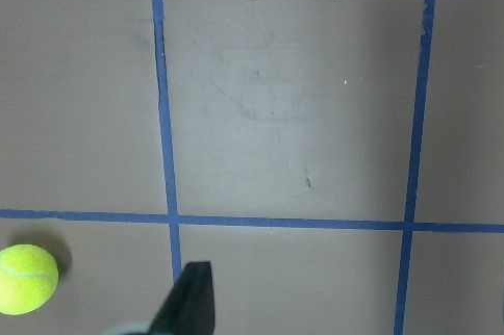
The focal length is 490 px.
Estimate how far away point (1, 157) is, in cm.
47.8
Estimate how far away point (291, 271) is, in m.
0.515
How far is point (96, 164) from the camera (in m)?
0.480
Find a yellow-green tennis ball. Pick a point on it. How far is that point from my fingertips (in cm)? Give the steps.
Where the fingertips would meet: at (358, 268), depth ≈ 15.9 cm
Yellow-green tennis ball: at (20, 276), depth ≈ 46.0 cm
Forward = object depth − fingertip depth = 46.0 − 15.9 = 30.1 cm
Right of the fingertips ≈ -29.9 cm
Down from the fingertips ≈ 8.1 cm
Total distance = √(forward² + right² + down²) = √(30.1² + (-29.9)² + 8.1²) = 43.2 cm
